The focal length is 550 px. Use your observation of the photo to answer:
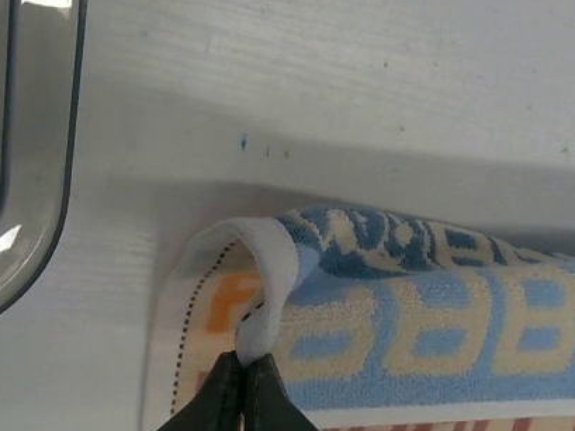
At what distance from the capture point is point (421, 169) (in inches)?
9.75

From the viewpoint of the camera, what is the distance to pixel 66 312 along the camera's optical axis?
0.712 feet

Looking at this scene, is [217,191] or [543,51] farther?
[543,51]

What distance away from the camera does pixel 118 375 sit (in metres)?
0.230

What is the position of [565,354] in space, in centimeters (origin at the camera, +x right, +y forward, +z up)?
(11.2, 21.6, -5.6)

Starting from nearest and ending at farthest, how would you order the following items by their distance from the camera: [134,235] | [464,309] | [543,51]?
[464,309]
[134,235]
[543,51]

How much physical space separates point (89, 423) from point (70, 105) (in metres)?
0.135

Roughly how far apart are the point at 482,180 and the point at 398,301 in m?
0.101

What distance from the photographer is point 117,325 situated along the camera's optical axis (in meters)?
0.225

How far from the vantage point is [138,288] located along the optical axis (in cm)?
22.3

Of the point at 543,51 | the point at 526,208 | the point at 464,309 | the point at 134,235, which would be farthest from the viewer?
the point at 526,208

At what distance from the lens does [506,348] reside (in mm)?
204

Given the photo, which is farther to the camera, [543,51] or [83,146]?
[543,51]

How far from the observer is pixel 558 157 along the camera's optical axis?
0.882 feet

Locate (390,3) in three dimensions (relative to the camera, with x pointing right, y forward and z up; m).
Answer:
(0.040, 0.225, 0.083)

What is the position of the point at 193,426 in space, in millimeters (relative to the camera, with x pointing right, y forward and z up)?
(-16, 90, -36)

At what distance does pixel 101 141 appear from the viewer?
8.07 inches

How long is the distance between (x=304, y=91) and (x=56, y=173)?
0.100 m

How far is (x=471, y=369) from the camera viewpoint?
0.202 metres

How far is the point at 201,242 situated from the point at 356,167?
0.074m

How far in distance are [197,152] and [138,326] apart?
77mm

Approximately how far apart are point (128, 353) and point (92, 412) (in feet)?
0.106

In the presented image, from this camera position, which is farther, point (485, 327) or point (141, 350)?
point (141, 350)
